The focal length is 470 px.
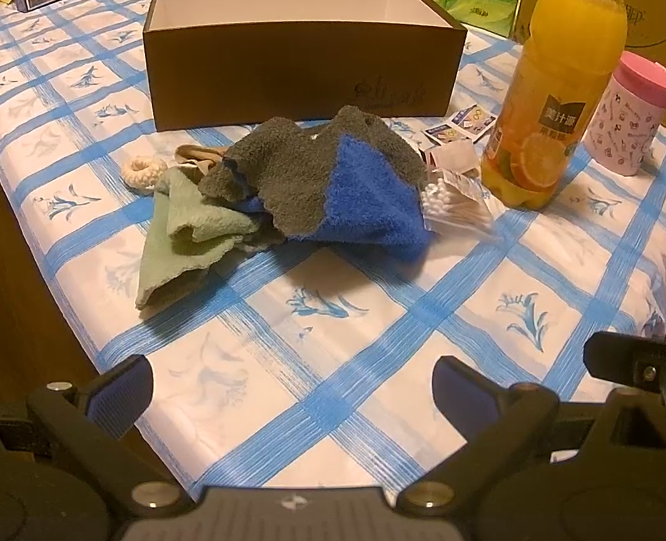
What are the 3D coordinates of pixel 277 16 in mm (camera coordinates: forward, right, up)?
(611, -77, 373)

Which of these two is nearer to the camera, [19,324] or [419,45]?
[419,45]

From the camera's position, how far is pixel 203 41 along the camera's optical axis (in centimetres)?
39.4

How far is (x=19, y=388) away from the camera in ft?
2.587

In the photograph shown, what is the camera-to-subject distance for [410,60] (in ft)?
1.517

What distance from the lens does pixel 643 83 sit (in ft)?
1.371

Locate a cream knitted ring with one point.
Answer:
(141, 172)

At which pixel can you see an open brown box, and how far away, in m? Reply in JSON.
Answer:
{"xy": [300, 58], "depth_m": 0.433}

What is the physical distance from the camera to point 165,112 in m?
0.444

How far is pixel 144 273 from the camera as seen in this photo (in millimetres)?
317

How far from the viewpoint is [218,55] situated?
1.342ft

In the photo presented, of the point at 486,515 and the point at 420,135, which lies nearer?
the point at 486,515

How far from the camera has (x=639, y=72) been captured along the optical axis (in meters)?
0.418

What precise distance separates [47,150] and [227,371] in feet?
1.102

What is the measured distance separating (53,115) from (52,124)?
24 mm

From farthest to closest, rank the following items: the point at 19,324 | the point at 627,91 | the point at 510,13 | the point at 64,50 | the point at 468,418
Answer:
the point at 19,324
the point at 510,13
the point at 64,50
the point at 627,91
the point at 468,418

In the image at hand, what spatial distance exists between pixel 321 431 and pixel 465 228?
0.694ft

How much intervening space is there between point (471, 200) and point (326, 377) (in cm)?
20.3

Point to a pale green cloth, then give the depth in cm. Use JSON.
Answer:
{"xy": [181, 239], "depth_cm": 33.6}

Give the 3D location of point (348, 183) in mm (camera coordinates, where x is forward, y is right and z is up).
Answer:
(318, 11, 60)
